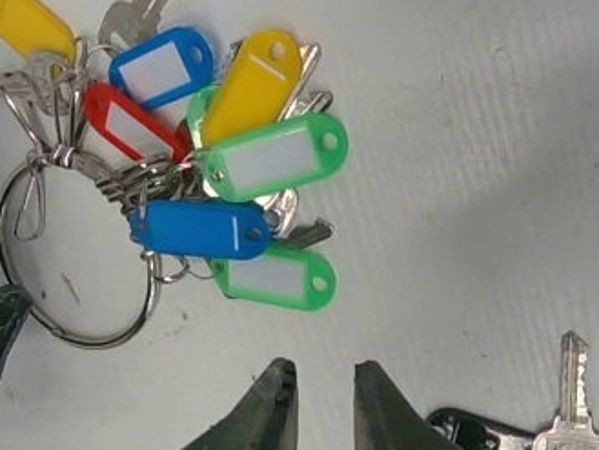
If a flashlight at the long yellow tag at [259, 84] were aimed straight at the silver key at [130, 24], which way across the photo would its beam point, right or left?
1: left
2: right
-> 1
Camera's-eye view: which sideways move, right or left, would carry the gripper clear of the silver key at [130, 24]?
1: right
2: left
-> 1
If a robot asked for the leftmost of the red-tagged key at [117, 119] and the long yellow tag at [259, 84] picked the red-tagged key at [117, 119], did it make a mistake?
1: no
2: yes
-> 1
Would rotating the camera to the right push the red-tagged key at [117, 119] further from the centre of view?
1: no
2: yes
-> 2
